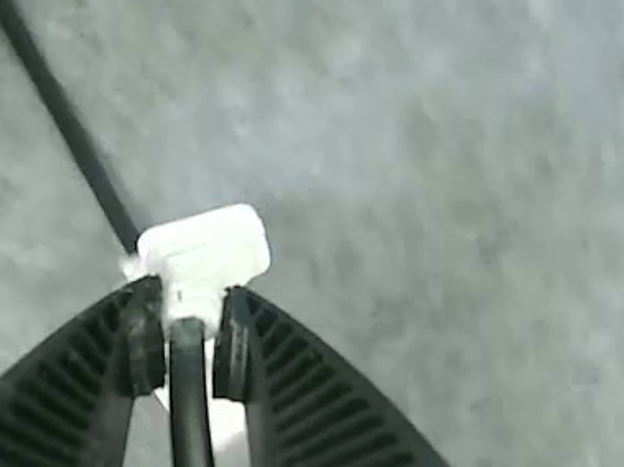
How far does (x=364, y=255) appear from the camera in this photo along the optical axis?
219 millimetres

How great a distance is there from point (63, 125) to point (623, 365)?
0.194 meters

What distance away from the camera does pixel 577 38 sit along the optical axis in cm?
20.8

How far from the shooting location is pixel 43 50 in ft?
0.571

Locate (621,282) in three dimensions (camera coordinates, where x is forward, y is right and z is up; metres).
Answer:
(0.245, 0.097, -0.015)

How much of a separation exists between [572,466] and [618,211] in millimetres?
94

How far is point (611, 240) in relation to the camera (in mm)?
238

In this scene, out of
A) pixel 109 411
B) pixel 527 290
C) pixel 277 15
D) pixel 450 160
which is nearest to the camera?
pixel 109 411

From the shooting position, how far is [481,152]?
21.5cm

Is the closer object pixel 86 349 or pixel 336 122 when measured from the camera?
pixel 86 349

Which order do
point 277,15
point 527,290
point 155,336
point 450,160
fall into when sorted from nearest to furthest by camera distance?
1. point 155,336
2. point 277,15
3. point 450,160
4. point 527,290

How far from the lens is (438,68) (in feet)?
0.662

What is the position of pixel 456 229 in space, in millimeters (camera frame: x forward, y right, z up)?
(223, 42, 1)

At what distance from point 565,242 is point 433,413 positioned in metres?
0.068

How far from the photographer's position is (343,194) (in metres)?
0.210

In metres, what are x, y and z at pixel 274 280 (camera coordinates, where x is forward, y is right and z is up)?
(0.215, -0.011, -0.013)

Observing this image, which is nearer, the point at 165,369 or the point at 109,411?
the point at 109,411

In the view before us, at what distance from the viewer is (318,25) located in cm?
18.9

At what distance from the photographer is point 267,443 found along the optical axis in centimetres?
9.8

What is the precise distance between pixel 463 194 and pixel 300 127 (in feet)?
0.176

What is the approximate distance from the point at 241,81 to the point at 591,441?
176 millimetres

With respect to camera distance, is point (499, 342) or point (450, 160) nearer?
point (450, 160)

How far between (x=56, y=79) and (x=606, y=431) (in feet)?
0.700
